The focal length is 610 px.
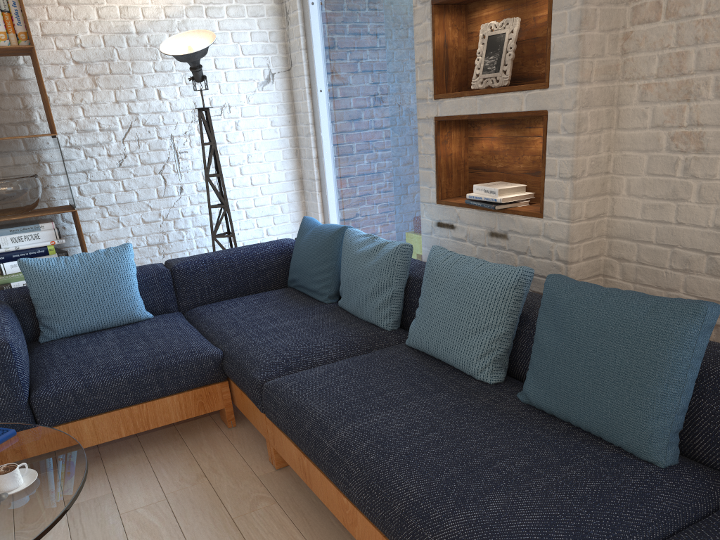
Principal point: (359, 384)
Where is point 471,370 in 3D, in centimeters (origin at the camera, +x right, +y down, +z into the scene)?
(39, -5, 212)

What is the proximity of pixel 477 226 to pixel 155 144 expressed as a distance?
2.43 meters

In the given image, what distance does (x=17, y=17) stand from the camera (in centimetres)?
317

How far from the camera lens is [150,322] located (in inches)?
122

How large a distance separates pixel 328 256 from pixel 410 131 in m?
0.87

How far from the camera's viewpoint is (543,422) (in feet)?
5.95

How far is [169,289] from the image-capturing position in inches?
130

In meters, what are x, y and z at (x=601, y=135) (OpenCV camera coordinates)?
(0.83, -0.86, 2.11)

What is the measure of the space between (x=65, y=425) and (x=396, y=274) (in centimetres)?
152

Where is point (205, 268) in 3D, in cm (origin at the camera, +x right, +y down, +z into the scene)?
(-85, -63, 337)

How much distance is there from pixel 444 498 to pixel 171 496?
1.29m

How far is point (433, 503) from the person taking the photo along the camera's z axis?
1520 mm

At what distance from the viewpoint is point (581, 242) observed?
2.23m

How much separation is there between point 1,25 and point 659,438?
362 centimetres

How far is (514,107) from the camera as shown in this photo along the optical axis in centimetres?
227

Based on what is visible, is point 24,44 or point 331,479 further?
point 24,44

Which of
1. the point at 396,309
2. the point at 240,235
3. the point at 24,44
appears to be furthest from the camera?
the point at 240,235

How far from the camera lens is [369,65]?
352 centimetres

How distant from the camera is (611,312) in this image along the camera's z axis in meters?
1.64

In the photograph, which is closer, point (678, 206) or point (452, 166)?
point (678, 206)

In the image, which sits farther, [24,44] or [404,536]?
[24,44]

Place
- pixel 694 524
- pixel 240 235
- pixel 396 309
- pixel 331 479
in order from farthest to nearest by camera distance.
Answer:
pixel 240 235, pixel 396 309, pixel 331 479, pixel 694 524

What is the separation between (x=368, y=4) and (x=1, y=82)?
212cm
